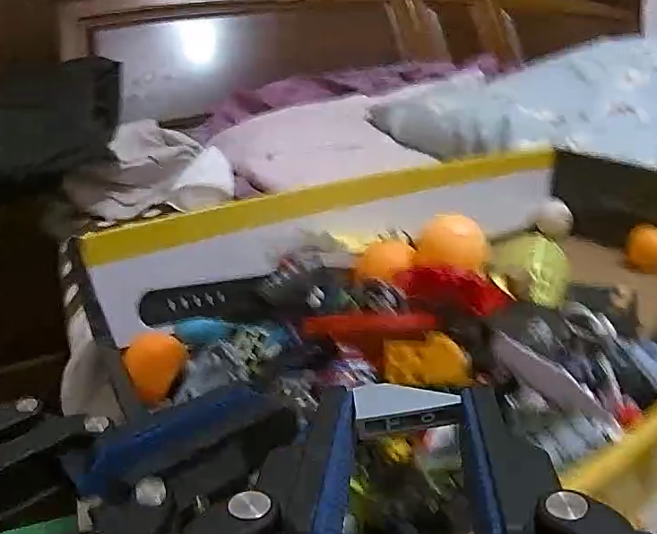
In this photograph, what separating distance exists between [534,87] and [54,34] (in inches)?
34.52

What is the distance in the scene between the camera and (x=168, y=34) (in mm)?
922

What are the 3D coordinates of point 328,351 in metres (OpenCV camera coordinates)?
(0.000, 0.043, 0.275)

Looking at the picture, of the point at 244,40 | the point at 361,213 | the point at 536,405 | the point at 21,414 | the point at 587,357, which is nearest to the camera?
the point at 21,414

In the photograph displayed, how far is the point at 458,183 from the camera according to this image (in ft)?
1.675

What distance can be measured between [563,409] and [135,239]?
11.64 inches

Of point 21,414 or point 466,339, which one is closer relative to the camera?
point 21,414

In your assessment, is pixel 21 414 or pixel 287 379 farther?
pixel 287 379

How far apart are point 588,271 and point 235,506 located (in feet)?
1.541

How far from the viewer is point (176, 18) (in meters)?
0.931

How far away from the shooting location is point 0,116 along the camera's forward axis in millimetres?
692

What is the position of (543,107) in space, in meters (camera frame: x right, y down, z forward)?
(0.326, -0.246, 0.772)

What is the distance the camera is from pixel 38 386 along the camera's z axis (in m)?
0.712

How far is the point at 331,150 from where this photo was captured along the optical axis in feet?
2.586

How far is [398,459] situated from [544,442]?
0.176 feet

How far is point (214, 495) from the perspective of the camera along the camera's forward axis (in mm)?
118

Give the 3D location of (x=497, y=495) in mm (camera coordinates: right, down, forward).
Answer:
(26, 37, 79)

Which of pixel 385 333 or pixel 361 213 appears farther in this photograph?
pixel 361 213

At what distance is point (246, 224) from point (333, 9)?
84.2cm

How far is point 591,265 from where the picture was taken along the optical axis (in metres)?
0.485

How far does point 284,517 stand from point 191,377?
0.198m

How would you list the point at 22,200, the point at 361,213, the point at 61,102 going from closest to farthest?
the point at 361,213
the point at 22,200
the point at 61,102

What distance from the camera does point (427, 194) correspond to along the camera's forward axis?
0.493 metres
